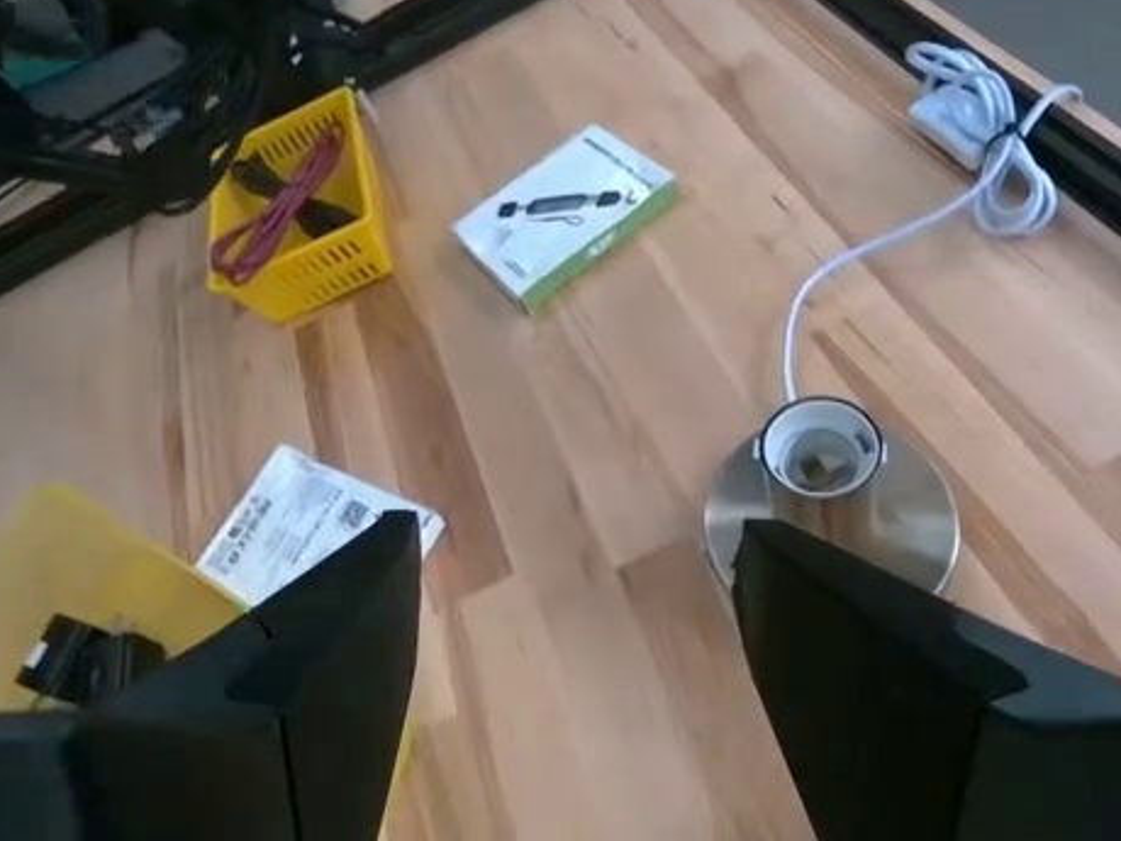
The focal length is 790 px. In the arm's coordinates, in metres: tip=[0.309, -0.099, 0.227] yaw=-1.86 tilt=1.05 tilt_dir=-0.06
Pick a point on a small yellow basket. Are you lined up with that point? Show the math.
Small yellow basket: at (337, 264)
Spot straight below the gripper: (777, 826)
Gap right in the picture ~ -0.204 m
Gap up in the picture ~ 0.320 m
Picture right, in the arm's axes = (cos(yaw), sin(yaw)) = (cos(-1.86), sin(-1.86)) = (-0.285, -0.958)
Picture up, in the arm's axes = (-sin(yaw), cos(yaw)) = (0.958, -0.285)
Move = gap right * picture right + gap up * picture up = -0.204 * (-0.285, -0.958) + 0.320 * (0.958, -0.285) = (0.365, 0.104) m
Target = tip + move = (0.309, -0.099) + (0.365, 0.104) = (0.674, 0.005) m
Distance to move = sqrt(0.365**2 + 0.104**2) = 0.380 m
Lined up (within 0.02 m)? 0.380 >= 0.02, so no
